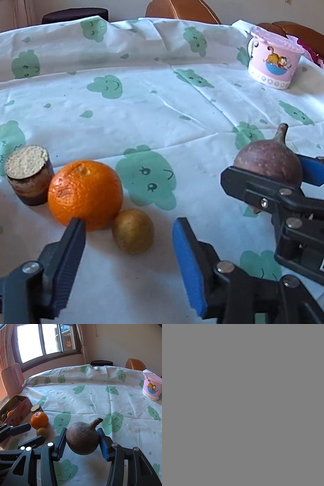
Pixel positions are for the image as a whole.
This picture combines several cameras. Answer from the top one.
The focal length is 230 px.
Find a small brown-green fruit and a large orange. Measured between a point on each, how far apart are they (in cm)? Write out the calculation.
Small brown-green fruit: at (133, 230), depth ≈ 12.2 cm
Large orange: at (85, 194), depth ≈ 12.5 cm
Gap across the image ≈ 3.3 cm
Depth gap = 12.5 - 12.2 = 0.3 cm
Total distance = √(gap across the image² + depth gap²) = √(3.3² + 0.3²) = 3.3 cm
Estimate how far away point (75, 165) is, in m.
0.137
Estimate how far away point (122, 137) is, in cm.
20.8
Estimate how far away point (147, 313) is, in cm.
10.7
